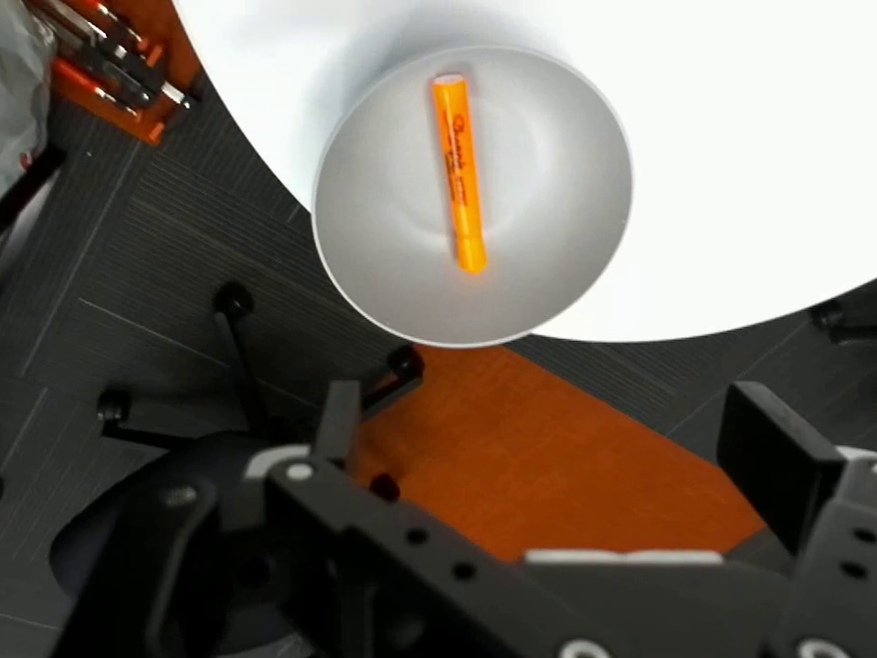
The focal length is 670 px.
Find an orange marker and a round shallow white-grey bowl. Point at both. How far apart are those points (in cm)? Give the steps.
Orange marker: pixel (449, 90), depth ≈ 35.9 cm
Round shallow white-grey bowl: pixel (547, 131), depth ≈ 39.0 cm
Offset across the image ≈ 6.0 cm
Depth offset = 39.0 − 35.9 = 3.1 cm
Total distance = √(offset across the image² + depth offset²) = √(6.0² + 3.1²) = 6.8 cm
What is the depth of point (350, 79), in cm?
37.2
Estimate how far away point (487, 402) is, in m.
1.551
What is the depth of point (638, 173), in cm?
42.8
